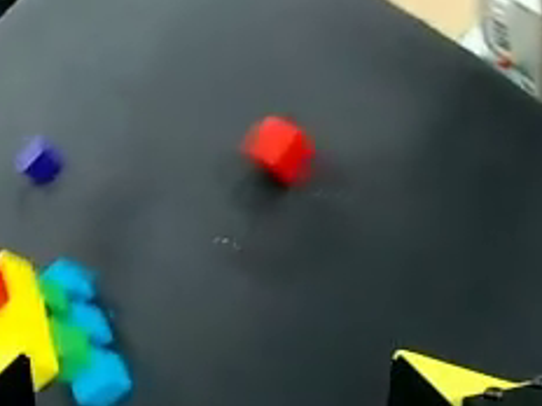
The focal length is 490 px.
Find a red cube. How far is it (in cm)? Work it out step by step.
Position in the image: (281, 145)
Opposite edges: (257, 125), (305, 173)
Size in the image = sqrt((305 - 257)^2 + (173 - 125)^2) = 68 px
Physical size: about 4.7 cm
Distance = focal length * physical size / size in the image = 490 * 4.7 / 68 = 33.9 cm
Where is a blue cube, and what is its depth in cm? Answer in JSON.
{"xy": [103, 383], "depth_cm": 30.9}
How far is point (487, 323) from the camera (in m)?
0.23
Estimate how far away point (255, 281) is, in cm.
32.0
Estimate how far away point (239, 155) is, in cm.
37.5
